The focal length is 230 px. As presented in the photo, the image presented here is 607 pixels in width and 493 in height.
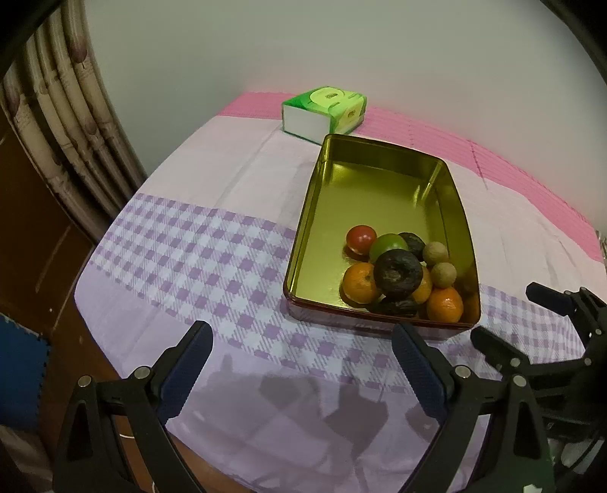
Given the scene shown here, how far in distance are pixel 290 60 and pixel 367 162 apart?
1.137 feet

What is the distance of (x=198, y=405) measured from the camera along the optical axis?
0.544 feet

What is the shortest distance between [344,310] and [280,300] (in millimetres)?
73

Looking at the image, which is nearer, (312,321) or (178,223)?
(312,321)

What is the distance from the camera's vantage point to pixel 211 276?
0.229 meters

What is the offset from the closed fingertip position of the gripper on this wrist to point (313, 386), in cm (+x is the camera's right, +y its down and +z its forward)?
(1.0, 7.5, 4.9)

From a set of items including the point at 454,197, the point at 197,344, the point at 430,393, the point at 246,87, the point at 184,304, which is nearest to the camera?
the point at 430,393

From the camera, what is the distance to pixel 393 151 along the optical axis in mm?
282

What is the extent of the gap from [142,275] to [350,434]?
275 millimetres

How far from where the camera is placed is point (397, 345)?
9.9 cm

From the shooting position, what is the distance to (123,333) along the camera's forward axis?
194mm

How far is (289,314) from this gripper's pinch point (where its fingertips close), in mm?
83

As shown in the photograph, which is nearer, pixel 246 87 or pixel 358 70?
pixel 358 70

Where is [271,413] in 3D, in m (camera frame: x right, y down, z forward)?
(-0.026, 0.132, 0.167)

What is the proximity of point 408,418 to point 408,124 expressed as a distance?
0.515 meters

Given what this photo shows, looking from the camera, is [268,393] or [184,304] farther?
[184,304]

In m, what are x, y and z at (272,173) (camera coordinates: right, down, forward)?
(-0.041, -0.118, 0.308)

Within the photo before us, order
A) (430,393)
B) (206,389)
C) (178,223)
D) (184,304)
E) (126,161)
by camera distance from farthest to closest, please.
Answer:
(126,161)
(178,223)
(184,304)
(206,389)
(430,393)

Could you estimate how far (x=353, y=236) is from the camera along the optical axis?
0.227 m

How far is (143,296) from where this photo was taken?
0.711 ft

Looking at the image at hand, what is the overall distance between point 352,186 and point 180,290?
24.5 cm

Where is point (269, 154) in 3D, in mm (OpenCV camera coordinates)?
(-50, -159, 333)

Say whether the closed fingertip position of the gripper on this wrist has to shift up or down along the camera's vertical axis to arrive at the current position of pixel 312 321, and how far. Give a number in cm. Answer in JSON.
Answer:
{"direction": "down", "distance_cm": 2.3}

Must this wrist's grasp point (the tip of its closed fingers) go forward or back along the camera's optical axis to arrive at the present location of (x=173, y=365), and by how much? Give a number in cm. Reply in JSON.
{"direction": "back", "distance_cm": 6.1}

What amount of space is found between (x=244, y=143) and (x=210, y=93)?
358 mm

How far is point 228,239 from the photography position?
25.1 cm

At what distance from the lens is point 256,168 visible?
31.5 centimetres
